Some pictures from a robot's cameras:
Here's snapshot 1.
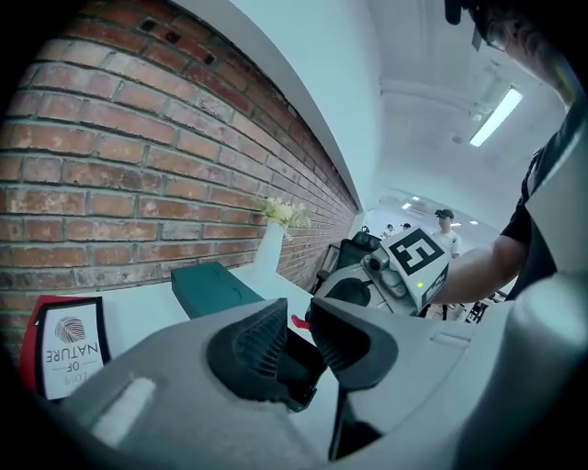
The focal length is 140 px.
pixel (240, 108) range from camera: 12.4 inches
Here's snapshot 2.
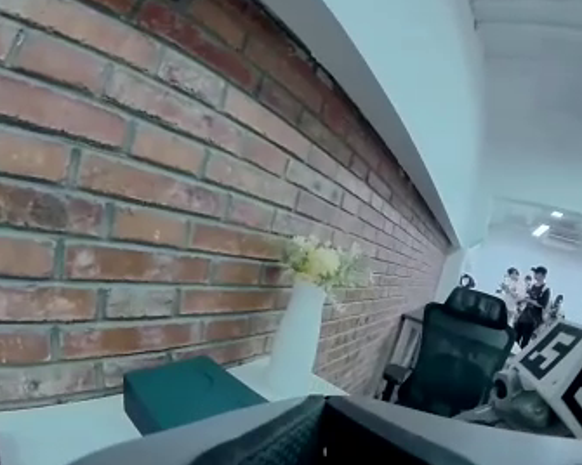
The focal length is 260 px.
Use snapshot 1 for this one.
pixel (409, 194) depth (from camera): 88.2 inches
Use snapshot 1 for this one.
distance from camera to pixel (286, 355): 10.0 inches
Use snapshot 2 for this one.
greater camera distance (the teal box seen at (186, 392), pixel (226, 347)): pixel (226, 347)
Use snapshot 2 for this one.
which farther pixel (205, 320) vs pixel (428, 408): pixel (428, 408)
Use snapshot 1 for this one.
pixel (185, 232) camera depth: 13.2 inches
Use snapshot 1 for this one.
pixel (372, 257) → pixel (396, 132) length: 125.2 inches
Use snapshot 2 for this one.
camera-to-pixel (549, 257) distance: 116.9 inches
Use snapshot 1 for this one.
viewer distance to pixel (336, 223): 66.3 inches
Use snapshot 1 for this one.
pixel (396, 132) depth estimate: 76.6 inches
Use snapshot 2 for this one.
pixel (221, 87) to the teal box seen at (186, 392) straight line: 18.6 inches
